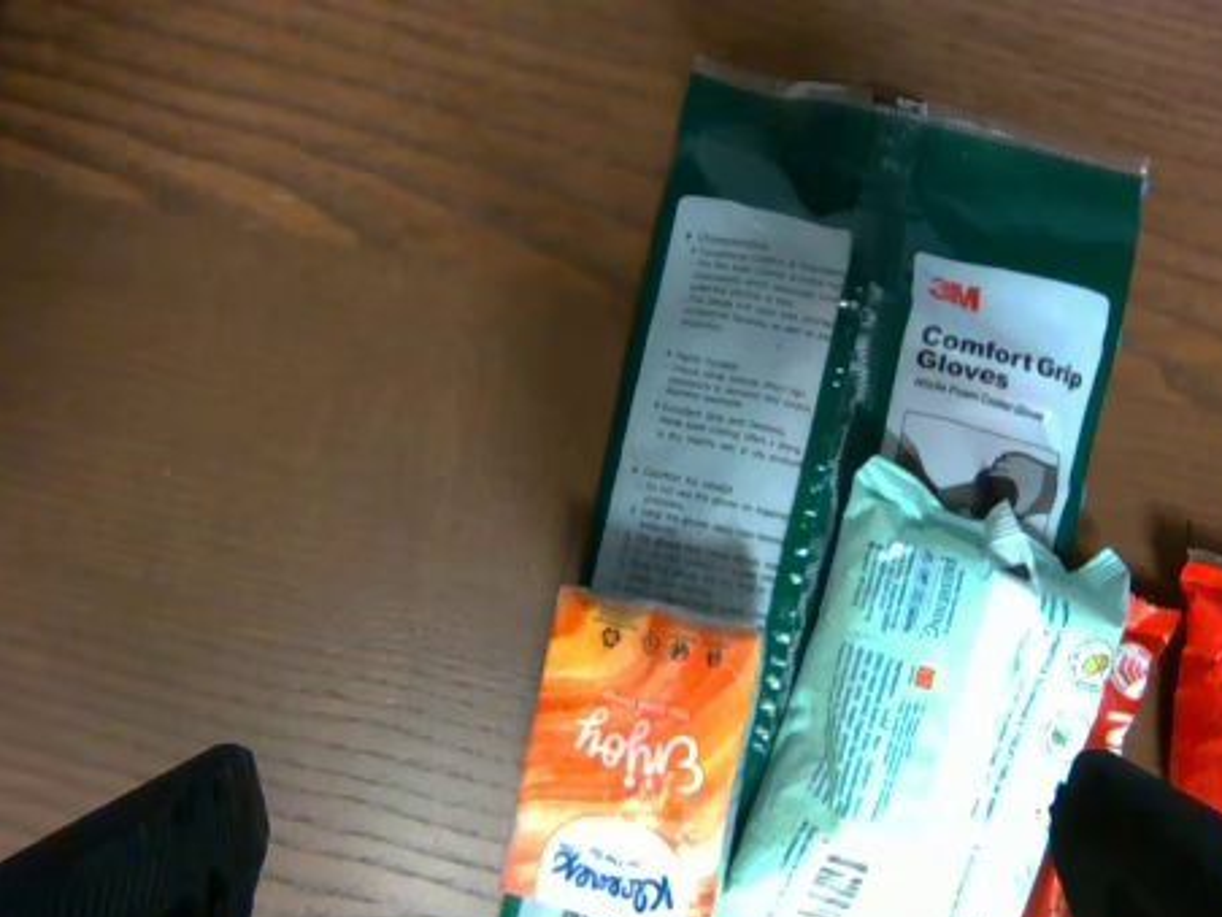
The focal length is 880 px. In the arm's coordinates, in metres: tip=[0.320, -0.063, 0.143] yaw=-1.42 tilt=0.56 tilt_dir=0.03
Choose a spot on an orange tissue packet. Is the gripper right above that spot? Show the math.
Orange tissue packet: pixel (636, 745)
Going straight down, the gripper lands at: (613, 678)
Offset right in the image ≈ 0.005 m
Offset up in the image ≈ -0.015 m
Image right, in the arm's axes = (cos(yaw), sin(yaw)) = (cos(-1.42), sin(-1.42)) = (0.150, -0.989)
Image up, in the arm's axes = (-sin(yaw), cos(yaw)) = (0.989, 0.150)
Move = offset right · image right + offset up · image up = 0.005 · (0.150, -0.989) + (-0.015) · (0.989, 0.150) = (-0.014, -0.007) m
New position = tip + move = (0.320, -0.063) + (-0.014, -0.007) = (0.306, -0.070) m
Distance to move = √((-0.014)² + (-0.007)²) = 0.016 m
Lined up (within 0.02 m)? 0.016 < 0.02, so yes
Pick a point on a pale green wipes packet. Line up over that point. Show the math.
Pale green wipes packet: pixel (966, 634)
Going straight down, the gripper lands at: (613, 678)
Offset right in the image ≈ 0.085 m
Offset up in the image ≈ 0.010 m
Image right, in the arm's axes = (cos(yaw), sin(yaw)) = (cos(-1.42), sin(-1.42)) = (0.150, -0.989)
Image up, in the arm's axes = (-sin(yaw), cos(yaw)) = (0.989, 0.150)
Move = offset right · image right + offset up · image up = 0.085 · (0.150, -0.989) + 0.010 · (0.989, 0.150) = (0.023, -0.083) m
New position = tip + move = (0.320, -0.063) + (0.023, -0.083) = (0.343, -0.146) m
Distance to move = √(0.023² + (-0.083)²) = 0.086 m
Lined up to begin with (within 0.02 m)? 0.086 ≥ 0.02, so no
